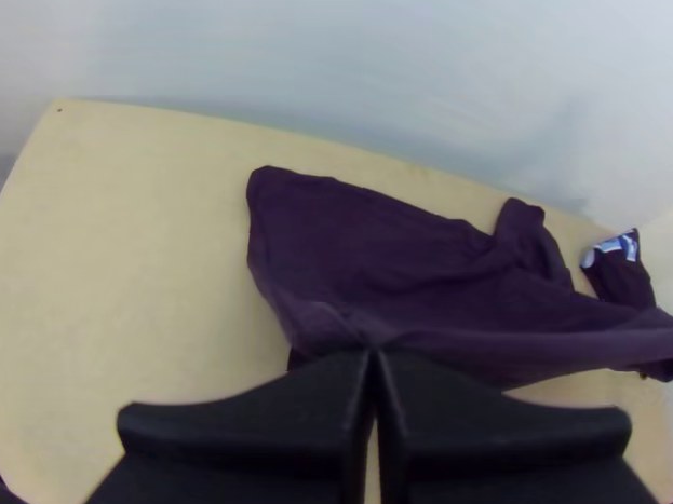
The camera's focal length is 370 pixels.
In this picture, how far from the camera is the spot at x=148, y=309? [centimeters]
34.2 centimeters

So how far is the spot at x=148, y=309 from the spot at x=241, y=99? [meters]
0.319 meters

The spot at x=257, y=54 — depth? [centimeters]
43.4 centimeters

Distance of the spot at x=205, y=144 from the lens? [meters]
0.465 meters

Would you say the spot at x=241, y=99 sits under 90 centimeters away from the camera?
yes

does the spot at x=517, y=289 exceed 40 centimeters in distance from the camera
yes

